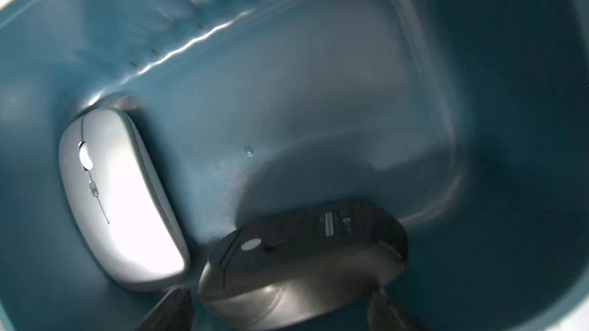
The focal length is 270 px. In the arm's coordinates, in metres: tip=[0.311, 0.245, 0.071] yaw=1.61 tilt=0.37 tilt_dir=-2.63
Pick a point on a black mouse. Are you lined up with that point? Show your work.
Black mouse: pixel (264, 297)
Spot straight below the gripper: (291, 283)
Error right in the image ≈ -0.011 m
Error up in the image ≈ -0.007 m
Image right, in the arm's axes = (cos(yaw), sin(yaw)) = (cos(1.61), sin(1.61)) = (-0.039, 0.999)
Image up, in the arm's axes = (-sin(yaw), cos(yaw)) = (-0.999, -0.039)
Move = error right * image right + error up * image up = -0.011 * (-0.039, 0.999) + (-0.007) * (-0.999, -0.039) = (0.007, -0.011) m
Target = tip + move = (0.311, 0.245) + (0.007, -0.011) = (0.318, 0.234) m
Length of the move = sqrt(0.007^2 + (-0.011)^2) = 0.013 m
Lined up (within 0.02 m)? 0.013 < 0.02, so yes
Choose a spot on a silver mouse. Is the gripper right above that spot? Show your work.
Silver mouse: pixel (125, 219)
Spot straight below the gripper: (291, 283)
Error right in the image ≈ -0.098 m
Error up in the image ≈ 0.009 m
Image right, in the arm's axes = (cos(yaw), sin(yaw)) = (cos(1.61), sin(1.61)) = (-0.039, 0.999)
Image up, in the arm's axes = (-sin(yaw), cos(yaw)) = (-0.999, -0.039)
Move = error right * image right + error up * image up = -0.098 * (-0.039, 0.999) + 0.009 * (-0.999, -0.039) = (-0.005, -0.098) m
Target = tip + move = (0.311, 0.245) + (-0.005, -0.098) = (0.306, 0.147) m
Length of the move = sqrt((-0.005)^2 + (-0.098)^2) = 0.098 m
Lined up (within 0.02 m)? 0.098 >= 0.02, so no
